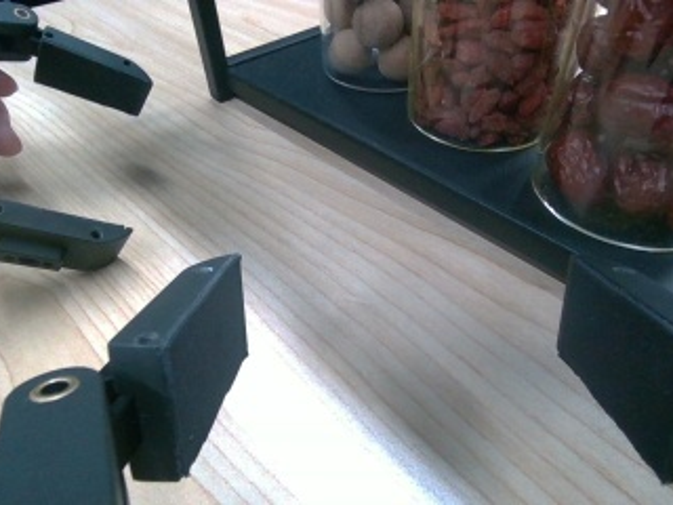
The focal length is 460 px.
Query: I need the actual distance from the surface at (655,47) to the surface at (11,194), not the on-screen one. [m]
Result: 0.324
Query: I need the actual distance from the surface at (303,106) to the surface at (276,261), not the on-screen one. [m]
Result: 0.128
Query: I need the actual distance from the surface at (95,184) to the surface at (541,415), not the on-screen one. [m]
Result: 0.261
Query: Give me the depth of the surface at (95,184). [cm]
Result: 27.4
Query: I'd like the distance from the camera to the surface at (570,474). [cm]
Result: 14.2
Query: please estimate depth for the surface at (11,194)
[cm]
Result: 27.1
